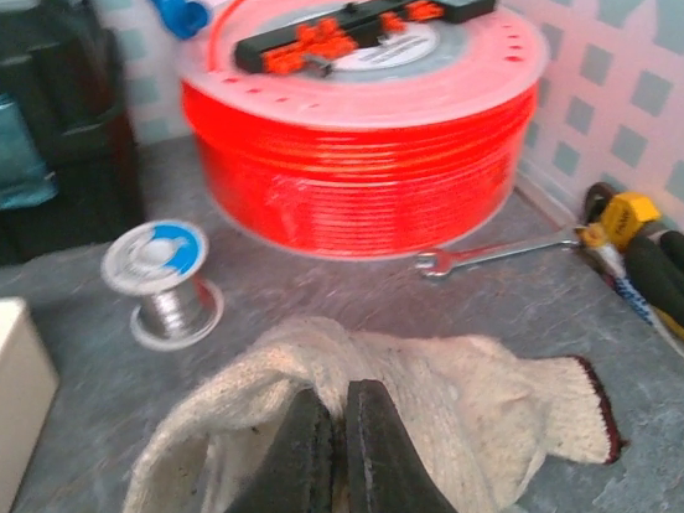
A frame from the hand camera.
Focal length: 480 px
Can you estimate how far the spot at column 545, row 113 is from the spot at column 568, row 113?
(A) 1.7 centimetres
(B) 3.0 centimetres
B
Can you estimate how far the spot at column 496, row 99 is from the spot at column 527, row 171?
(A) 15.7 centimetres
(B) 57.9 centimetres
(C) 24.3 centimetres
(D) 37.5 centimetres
C
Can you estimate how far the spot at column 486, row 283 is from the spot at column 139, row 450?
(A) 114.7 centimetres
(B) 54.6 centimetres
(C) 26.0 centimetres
C
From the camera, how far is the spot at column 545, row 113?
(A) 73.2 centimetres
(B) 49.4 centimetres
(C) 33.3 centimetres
B
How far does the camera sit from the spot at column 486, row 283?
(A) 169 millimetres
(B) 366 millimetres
B
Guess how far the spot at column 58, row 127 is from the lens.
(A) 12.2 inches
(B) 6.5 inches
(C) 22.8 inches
A
